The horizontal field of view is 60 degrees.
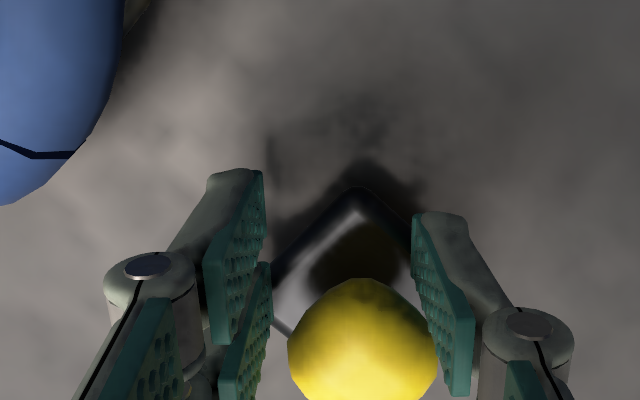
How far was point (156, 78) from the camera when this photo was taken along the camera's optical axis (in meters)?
0.152

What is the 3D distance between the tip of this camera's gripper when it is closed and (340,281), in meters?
0.022

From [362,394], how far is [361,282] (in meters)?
0.025

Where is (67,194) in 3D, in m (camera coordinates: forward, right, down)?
(0.166, -0.075, -0.002)

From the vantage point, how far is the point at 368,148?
0.516 ft

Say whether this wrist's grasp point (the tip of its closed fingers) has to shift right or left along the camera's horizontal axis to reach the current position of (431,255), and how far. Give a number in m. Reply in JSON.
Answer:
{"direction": "right", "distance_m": 0.020}

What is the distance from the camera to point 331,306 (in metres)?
0.128

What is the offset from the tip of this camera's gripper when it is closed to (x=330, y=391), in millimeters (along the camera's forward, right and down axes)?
(-6, -2, 24)

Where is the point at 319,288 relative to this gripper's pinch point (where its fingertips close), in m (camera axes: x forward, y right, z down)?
(0.023, -0.005, 0.005)

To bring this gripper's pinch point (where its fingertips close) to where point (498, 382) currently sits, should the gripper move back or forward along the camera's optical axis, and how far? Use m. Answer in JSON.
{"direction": "back", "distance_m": 0.037}

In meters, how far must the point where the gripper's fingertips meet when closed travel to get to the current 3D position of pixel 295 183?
0.041

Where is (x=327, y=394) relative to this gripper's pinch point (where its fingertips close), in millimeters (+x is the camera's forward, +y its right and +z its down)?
(-5, -3, 25)

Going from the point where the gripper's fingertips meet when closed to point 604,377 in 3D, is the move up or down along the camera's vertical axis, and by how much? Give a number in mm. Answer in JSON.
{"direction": "down", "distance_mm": 40}

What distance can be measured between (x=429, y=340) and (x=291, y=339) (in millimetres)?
33

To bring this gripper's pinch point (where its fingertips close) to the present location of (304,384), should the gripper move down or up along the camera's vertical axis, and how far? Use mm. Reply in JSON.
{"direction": "down", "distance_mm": 23}

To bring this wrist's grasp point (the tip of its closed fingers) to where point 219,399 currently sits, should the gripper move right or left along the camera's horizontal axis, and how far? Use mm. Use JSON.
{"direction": "left", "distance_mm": 24}

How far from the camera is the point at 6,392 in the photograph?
19.5 cm

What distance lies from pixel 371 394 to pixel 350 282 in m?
0.025

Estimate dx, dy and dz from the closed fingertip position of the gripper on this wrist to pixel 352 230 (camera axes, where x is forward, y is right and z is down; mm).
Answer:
(16, 4, -11)

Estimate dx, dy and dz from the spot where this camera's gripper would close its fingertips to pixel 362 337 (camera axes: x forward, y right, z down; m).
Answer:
(-0.010, 0.004, 0.011)
